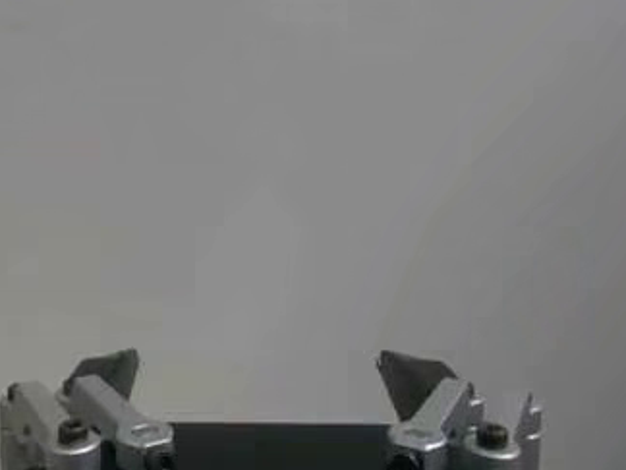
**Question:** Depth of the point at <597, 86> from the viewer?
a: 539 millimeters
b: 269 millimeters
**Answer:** a

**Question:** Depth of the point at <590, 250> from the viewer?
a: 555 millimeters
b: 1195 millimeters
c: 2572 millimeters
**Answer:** a

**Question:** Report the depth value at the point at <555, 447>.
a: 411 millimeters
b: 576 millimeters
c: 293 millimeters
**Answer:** b

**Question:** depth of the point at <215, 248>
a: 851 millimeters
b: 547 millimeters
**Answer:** b

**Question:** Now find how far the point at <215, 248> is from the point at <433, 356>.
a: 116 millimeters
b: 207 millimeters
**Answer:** b

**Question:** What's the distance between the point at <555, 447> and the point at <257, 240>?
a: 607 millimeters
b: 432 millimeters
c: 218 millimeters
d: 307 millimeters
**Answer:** d

